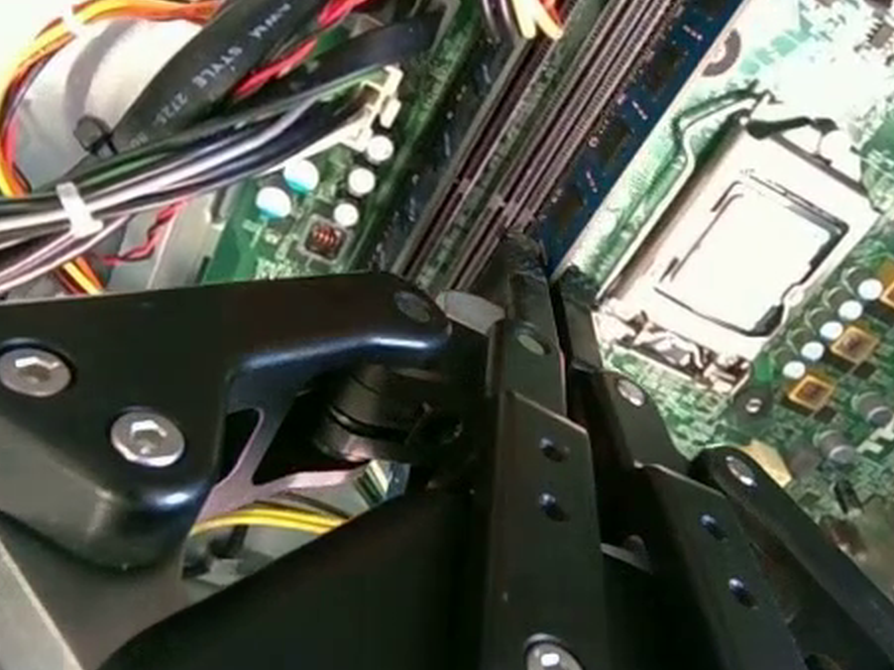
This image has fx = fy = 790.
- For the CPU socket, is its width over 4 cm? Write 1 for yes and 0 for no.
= 1
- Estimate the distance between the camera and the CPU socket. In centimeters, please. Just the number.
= 19.6
